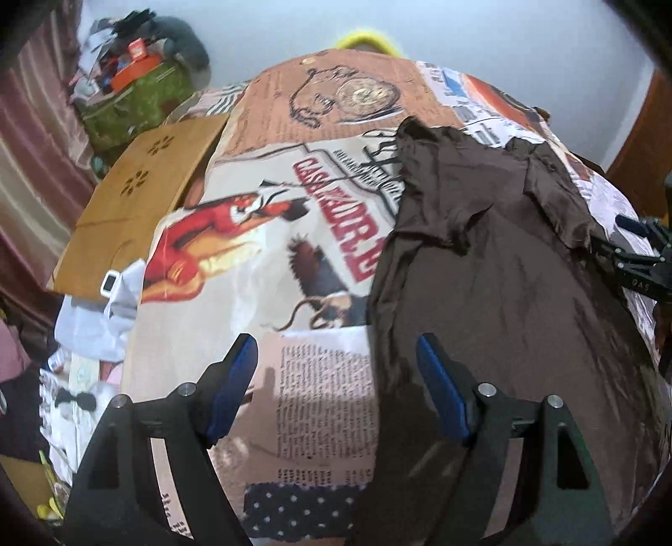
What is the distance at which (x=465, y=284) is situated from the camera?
16.1 cm

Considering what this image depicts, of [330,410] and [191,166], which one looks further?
[191,166]

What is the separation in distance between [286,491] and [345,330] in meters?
0.117

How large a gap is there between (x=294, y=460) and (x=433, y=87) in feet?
2.123

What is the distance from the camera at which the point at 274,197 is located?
27.5cm

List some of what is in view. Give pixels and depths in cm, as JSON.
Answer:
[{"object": "table cover", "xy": [319, 378], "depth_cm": 15.8}]

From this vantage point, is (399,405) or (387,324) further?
(387,324)

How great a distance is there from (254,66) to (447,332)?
1.519 meters

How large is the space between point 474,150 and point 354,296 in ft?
0.749

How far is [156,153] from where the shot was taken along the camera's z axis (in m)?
0.436

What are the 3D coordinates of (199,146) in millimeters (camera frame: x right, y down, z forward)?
(-286, -261, 435)

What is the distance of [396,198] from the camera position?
224 millimetres

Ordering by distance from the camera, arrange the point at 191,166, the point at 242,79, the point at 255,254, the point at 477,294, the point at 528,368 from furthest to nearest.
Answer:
the point at 242,79 → the point at 191,166 → the point at 255,254 → the point at 477,294 → the point at 528,368

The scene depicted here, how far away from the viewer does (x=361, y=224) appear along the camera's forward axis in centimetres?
21.2

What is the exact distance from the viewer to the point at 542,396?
4.22 inches

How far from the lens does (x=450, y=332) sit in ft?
0.482

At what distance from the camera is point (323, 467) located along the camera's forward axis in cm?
11.9

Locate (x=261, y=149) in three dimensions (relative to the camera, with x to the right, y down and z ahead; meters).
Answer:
(-0.120, -0.194, 0.365)
